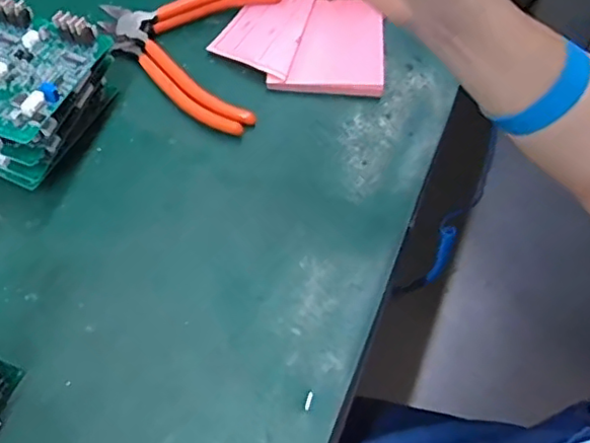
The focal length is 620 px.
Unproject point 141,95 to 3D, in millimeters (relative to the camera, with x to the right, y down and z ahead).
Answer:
(-116, -95, 452)

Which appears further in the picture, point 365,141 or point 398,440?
point 398,440

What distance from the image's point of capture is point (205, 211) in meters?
0.419

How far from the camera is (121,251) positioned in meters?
0.401

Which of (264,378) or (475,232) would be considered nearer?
(264,378)

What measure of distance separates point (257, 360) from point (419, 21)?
0.707ft

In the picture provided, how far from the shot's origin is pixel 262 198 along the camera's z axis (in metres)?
0.428

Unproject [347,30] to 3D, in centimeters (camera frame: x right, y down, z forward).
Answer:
(4.0, -14.8, 46.8)

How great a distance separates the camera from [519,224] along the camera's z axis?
45.13 inches

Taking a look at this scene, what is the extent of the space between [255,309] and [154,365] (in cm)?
6.9

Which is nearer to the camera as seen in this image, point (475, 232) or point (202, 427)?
point (202, 427)

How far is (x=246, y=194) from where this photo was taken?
1.404 ft

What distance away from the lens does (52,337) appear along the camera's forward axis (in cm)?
38.3

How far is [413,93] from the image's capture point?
1.495 ft

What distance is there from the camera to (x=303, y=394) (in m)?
0.372

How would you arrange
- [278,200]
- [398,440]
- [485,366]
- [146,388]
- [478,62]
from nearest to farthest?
[478,62]
[146,388]
[278,200]
[398,440]
[485,366]

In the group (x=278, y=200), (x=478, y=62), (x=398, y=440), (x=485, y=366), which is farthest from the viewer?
(x=485, y=366)

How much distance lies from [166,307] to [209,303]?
0.027m

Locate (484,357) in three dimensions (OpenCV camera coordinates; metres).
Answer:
(0.332, 0.236, 1.142)

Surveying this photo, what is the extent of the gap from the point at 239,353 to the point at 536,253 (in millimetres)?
924

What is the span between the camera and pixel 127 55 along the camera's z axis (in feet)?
1.511

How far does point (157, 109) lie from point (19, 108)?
113 millimetres

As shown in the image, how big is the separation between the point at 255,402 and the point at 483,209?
867mm
